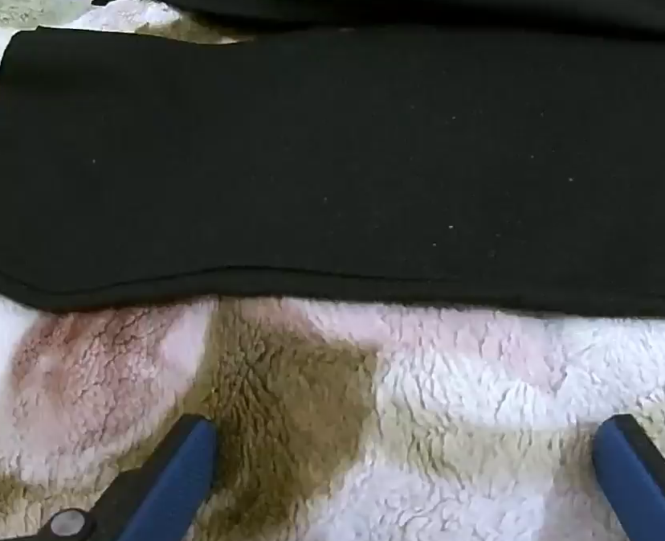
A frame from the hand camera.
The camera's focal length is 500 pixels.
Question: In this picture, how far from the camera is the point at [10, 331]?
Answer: 0.147 metres.

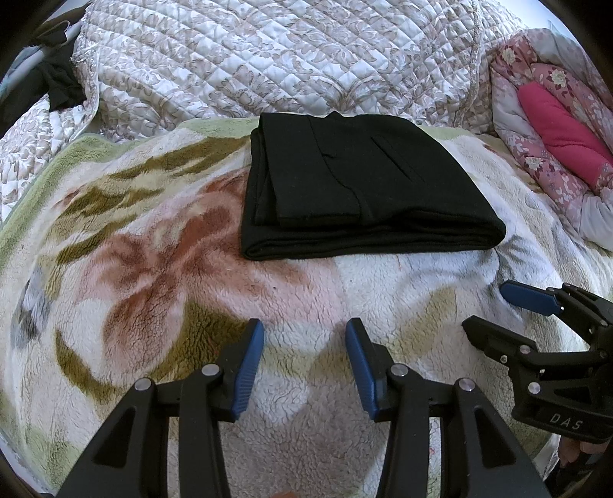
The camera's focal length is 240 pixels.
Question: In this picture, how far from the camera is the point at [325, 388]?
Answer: 0.101 metres.

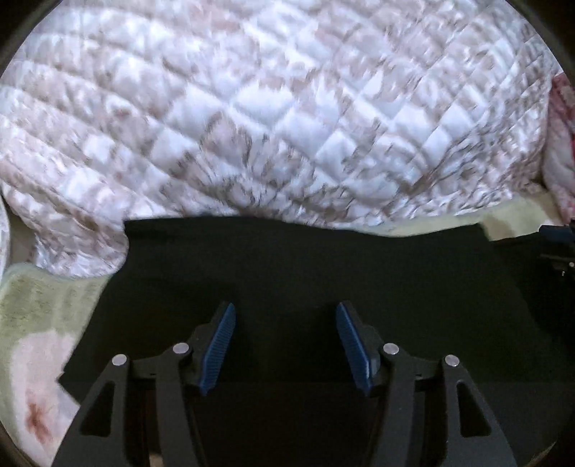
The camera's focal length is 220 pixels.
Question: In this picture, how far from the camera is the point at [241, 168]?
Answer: 0.146 metres.

